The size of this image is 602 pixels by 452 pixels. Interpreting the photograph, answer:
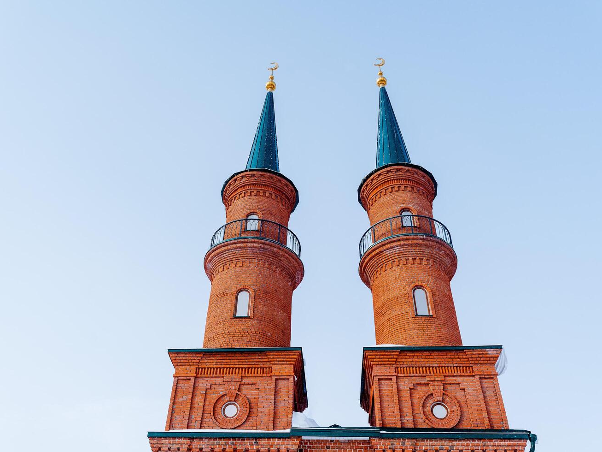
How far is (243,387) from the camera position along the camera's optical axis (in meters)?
14.7

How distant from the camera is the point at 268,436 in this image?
44.3 ft

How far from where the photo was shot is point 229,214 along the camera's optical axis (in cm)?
1989

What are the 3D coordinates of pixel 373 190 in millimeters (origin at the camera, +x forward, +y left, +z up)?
(20110, -2428, 1191)

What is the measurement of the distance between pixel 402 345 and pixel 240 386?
433 centimetres

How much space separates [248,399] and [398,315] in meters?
4.70

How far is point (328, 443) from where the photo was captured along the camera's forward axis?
541 inches

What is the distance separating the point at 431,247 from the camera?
57.8 ft

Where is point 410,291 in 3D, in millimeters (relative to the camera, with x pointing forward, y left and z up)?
(16782, -3052, -1828)

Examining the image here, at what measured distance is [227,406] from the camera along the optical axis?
47.4 feet

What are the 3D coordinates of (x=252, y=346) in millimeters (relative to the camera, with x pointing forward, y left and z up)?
(15992, 1296, -3184)

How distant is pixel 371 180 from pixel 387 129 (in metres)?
3.61

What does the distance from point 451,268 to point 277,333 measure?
559 centimetres

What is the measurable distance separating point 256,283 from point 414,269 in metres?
4.53

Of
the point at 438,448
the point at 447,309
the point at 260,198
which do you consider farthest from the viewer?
the point at 260,198

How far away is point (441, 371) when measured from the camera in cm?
1486

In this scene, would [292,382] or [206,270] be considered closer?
[292,382]

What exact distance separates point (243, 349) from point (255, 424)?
74.7 inches

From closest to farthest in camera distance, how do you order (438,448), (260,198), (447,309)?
(438,448)
(447,309)
(260,198)

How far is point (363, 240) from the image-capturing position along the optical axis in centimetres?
1894

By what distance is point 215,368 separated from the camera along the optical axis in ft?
49.3

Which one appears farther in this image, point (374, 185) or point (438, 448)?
point (374, 185)

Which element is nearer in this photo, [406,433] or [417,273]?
[406,433]
